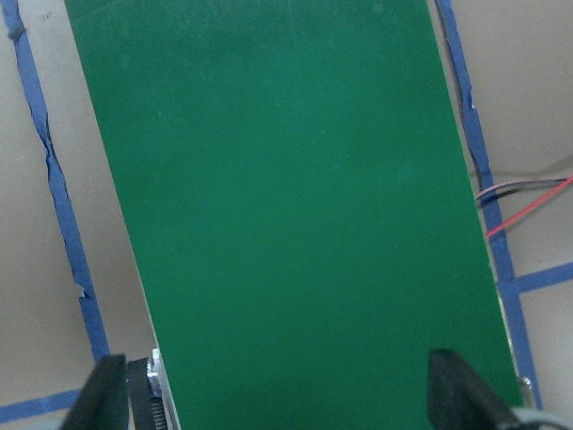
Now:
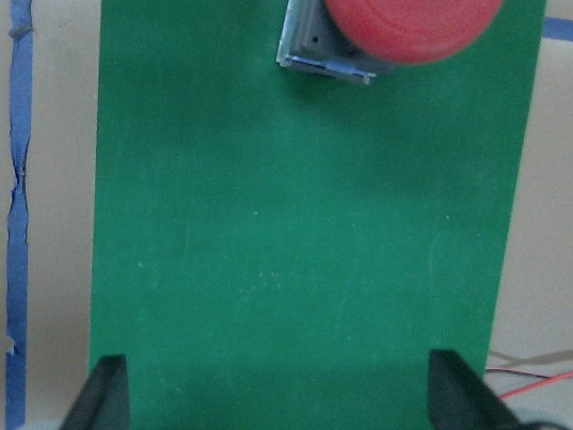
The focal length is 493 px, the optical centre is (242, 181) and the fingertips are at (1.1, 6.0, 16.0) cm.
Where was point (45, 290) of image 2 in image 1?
[96, 236]
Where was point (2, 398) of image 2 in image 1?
[87, 341]
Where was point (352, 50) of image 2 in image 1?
out of view
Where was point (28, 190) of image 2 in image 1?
[58, 155]
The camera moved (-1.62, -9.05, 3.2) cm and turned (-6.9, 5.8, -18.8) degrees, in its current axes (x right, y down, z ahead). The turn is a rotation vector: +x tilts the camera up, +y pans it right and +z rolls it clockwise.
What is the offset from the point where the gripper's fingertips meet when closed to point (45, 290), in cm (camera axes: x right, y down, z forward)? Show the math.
In image 1: (96, 236)
Lens distortion: small
With the camera's turn undone = (96, 236) rotated by (6.9, -5.8, 18.8) degrees = (40, 118)
Parallax in y = 118 - 290 = -172 px
Pixels from centre = 118 - 181 = -63 px
Depth = (focal length × move down - pixels from centre × move ahead) / parallax = (493 × (-9.05) - (-63) × 3.2) / (-172) = (-4461.65 - (-201.6)) / (-172) = -4260.05 / (-172) = 24.8 cm
Right of the camera = (x - centre x) × depth / focal length = (45 - 242) × 24.8 / 493 = -9.9 cm
Down from the camera = (y - centre y) × depth / focal length = (290 - 181) × 24.8 / 493 = 5.5 cm
From the fingertips = (right, down, depth) - fingertips = (-9.9, 5.5, 24.8) - (1.1, 6.0, 16.0) = (-11.0, -0.5, 8.8) cm
Between the fingers? no
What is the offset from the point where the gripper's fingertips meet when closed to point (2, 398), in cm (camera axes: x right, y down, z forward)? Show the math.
In image 1: (87, 341)
Lens distortion: small
With the camera's turn undone = (87, 341) rotated by (6.9, -5.8, 18.8) degrees = (1, 217)
Parallax in y = 217 - 398 = -181 px
Pixels from centre = 217 - 181 = 36 px
Depth = (focal length × move down - pixels from centre × move ahead) / parallax = (493 × (-9.05) - 36 × 3.2) / (-181) = (-4461.65 - 115.2) / (-181) = -4576.85 / (-181) = 25.3 cm
Right of the camera = (x - centre x) × depth / focal length = (2 - 242) × 25.3 / 493 = -12.3 cm
Down from the camera = (y - centre y) × depth / focal length = (398 - 181) × 25.3 / 493 = 11.1 cm
From the fingertips = (right, down, depth) - fingertips = (-12.3, 11.1, 25.3) - (1.1, 6.0, 16.0) = (-13.4, 5.1, 9.3) cm
Between the fingers? no
